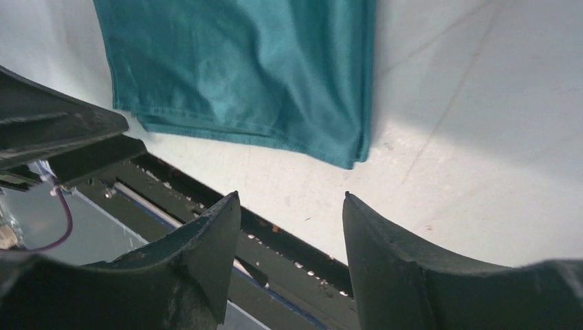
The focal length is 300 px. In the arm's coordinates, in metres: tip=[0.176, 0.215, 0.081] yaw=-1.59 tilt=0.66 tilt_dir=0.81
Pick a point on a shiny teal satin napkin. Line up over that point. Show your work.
Shiny teal satin napkin: at (243, 71)
Spot straight below the gripper: (340, 151)
Offset right in the picture ≈ -0.077 m
Offset up in the picture ≈ 0.047 m
Picture right, in the arm's axes = (cos(yaw), sin(yaw)) = (cos(-1.59), sin(-1.59)) = (-0.019, -1.000)
Picture up, in the arm's axes = (-sin(yaw), cos(yaw)) = (1.000, -0.019)
Move = offset right · picture right + offset up · picture up = -0.077 · (-0.019, -1.000) + 0.047 · (1.000, -0.019) = (0.048, 0.076) m
New position = tip + move = (0.176, 0.215) + (0.048, 0.076) = (0.224, 0.291) m
Length of the move = √(0.048² + 0.076²) = 0.090 m
Lined up already (within 0.02 m)? 0.090 ≥ 0.02, so no
